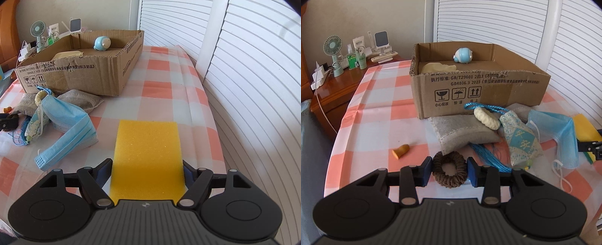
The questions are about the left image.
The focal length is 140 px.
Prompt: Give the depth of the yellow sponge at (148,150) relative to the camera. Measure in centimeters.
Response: I'd estimate 13.3 cm.

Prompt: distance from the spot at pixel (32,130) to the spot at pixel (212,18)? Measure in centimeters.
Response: Close to 42.8 cm.

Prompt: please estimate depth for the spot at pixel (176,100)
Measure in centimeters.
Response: Its depth is about 24.0 cm.

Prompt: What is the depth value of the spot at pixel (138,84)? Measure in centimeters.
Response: It's 26.2 cm away.

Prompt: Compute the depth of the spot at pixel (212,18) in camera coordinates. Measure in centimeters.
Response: Close to 23.2 cm.

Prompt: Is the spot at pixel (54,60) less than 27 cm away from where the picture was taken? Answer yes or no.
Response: Yes

